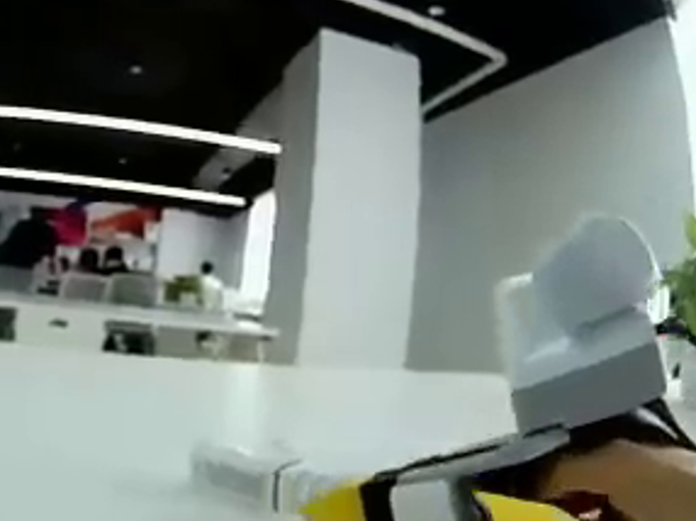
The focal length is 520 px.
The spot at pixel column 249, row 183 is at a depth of 5.0 m.
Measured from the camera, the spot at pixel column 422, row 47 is 3.3 m away.
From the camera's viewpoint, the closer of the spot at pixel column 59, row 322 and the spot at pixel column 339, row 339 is the spot at pixel column 59, row 322.
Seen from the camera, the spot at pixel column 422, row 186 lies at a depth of 4.4 m.
